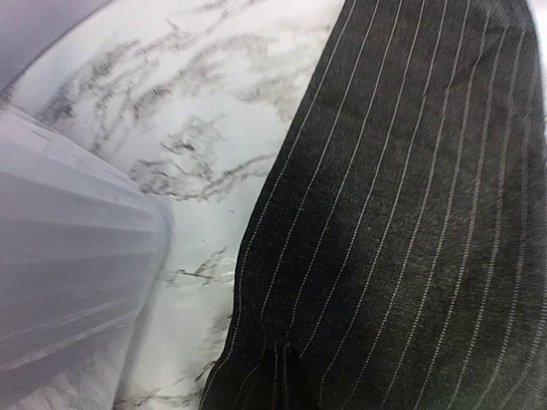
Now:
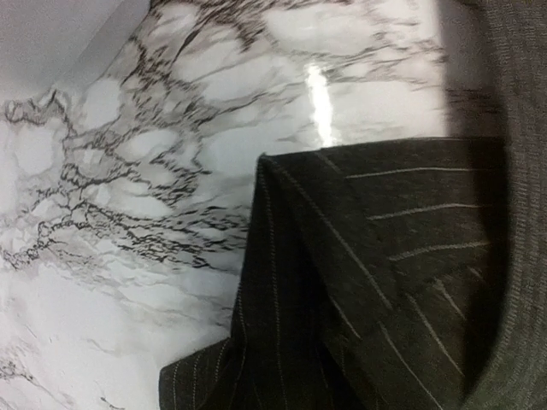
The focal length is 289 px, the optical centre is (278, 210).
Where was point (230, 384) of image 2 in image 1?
on the gripper
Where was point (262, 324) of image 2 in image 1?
moved
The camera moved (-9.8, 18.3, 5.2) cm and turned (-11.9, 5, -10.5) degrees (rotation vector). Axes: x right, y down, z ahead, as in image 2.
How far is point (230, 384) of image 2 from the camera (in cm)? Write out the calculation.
In image 1: it moves with the camera, so can't triangulate
Depth by eye ≈ 6.8 cm
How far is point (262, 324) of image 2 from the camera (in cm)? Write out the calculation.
In image 1: it moved, so can't triangulate
Depth by eye ≈ 8.9 cm
